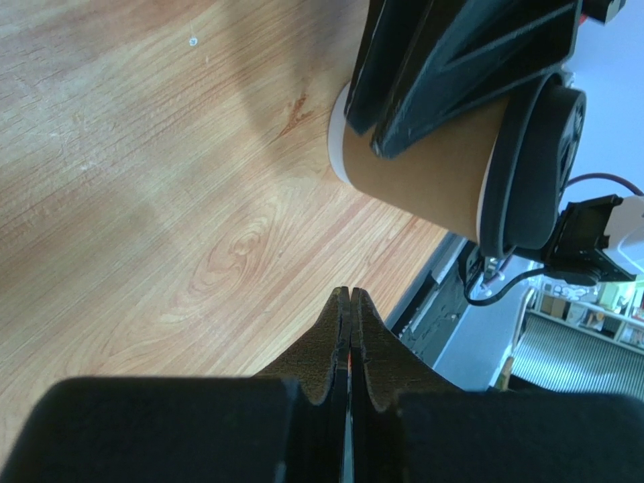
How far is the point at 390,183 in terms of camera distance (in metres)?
0.201

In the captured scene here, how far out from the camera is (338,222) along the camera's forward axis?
25.7 cm

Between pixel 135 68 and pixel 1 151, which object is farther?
pixel 135 68

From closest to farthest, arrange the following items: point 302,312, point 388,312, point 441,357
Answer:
point 302,312 → point 388,312 → point 441,357

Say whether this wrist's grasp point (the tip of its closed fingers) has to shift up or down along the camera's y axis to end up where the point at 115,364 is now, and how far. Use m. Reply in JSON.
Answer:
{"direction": "down", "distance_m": 0.026}

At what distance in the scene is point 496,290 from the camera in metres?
0.532

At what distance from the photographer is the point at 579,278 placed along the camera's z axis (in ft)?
1.420

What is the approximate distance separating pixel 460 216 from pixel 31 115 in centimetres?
15.1

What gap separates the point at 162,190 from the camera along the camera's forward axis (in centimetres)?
16.1

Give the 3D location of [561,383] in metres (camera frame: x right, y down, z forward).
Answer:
(2.193, 1.298, 3.799)

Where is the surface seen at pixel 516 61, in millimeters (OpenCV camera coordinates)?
(75, -69, 162)

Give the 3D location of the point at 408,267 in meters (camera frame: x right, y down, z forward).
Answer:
(0.072, 0.022, 0.361)

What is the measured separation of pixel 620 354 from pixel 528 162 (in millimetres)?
4569

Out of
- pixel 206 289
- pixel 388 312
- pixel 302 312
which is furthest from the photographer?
pixel 388 312

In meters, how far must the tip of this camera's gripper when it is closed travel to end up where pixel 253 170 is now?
0.078

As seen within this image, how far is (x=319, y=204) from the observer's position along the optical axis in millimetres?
237

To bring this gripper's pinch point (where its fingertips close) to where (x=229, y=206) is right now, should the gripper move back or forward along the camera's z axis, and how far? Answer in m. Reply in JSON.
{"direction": "forward", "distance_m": 0.039}

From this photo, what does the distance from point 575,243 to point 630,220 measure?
0.055m

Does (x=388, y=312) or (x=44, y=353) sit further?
(x=388, y=312)

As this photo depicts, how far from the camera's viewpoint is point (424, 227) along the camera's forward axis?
36.2cm

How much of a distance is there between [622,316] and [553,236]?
402.9 cm

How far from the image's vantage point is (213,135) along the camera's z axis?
170 mm

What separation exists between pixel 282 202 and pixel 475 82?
0.101 metres

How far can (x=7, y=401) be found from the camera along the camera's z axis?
14.0 centimetres

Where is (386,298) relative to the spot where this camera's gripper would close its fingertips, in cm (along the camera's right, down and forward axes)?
(4.2, 2.5, 19.5)

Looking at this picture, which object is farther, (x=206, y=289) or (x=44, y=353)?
(x=206, y=289)

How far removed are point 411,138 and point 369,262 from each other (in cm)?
14.7
